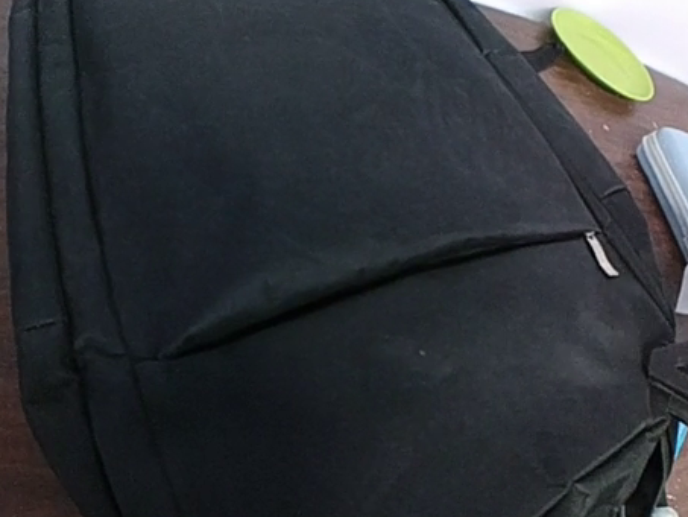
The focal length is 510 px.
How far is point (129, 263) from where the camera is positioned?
178 mm

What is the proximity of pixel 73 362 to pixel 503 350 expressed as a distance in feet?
0.528

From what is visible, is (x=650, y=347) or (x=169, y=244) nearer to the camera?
(x=169, y=244)

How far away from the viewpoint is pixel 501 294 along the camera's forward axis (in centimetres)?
20.6

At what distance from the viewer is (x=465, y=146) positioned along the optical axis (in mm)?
246

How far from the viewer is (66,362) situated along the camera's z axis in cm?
15.8

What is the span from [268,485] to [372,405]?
4.5 cm

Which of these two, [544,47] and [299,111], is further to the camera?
[544,47]

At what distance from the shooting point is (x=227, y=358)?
16.8cm

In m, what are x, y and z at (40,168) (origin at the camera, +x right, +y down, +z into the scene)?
(-0.132, -0.042, 0.194)

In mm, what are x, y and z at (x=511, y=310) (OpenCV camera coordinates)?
(69, 21, 203)

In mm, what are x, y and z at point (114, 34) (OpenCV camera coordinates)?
(-118, -117, 231)

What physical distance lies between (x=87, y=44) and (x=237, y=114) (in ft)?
0.317

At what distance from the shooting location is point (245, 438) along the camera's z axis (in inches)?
6.13

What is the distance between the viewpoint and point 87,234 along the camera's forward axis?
0.182 metres

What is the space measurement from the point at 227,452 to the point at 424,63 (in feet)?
0.737

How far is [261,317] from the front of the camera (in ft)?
0.574

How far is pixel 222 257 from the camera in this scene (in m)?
0.184

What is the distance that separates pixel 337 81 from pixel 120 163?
0.368ft

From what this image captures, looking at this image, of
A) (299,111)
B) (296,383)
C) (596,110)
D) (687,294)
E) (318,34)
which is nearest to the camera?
(296,383)

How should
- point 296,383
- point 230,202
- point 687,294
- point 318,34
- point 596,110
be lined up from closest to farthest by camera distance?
1. point 296,383
2. point 230,202
3. point 318,34
4. point 687,294
5. point 596,110

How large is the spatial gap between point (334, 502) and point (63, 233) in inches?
5.60

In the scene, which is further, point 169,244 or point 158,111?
point 158,111
